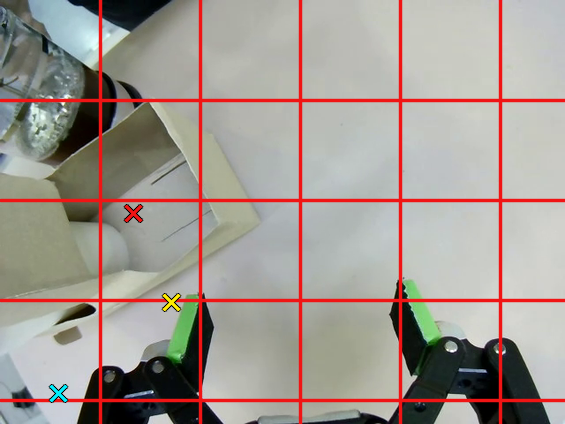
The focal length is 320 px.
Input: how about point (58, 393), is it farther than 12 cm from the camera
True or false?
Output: true
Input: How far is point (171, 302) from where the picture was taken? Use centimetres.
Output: 24.8 cm
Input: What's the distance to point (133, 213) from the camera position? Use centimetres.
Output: 25.7 cm
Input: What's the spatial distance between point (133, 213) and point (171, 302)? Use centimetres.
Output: 8.3 cm
